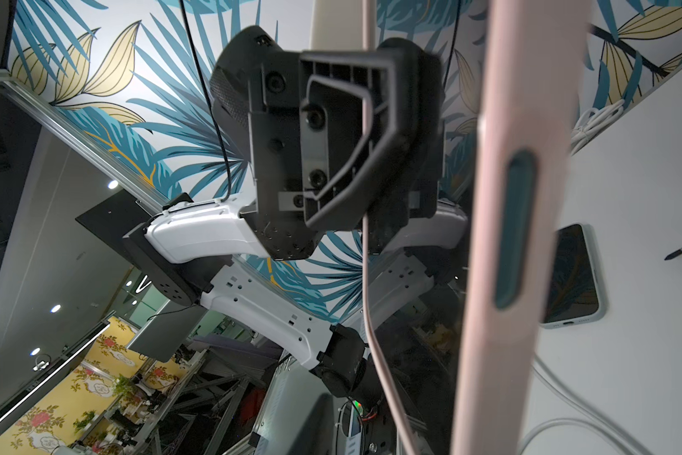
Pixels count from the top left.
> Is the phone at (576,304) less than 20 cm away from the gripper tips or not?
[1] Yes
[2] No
[2] No
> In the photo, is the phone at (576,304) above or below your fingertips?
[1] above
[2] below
[1] above
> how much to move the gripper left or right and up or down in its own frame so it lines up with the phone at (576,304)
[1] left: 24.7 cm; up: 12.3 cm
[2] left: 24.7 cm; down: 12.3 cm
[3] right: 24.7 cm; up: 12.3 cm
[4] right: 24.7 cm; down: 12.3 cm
[4] right: 24.7 cm; down: 12.3 cm
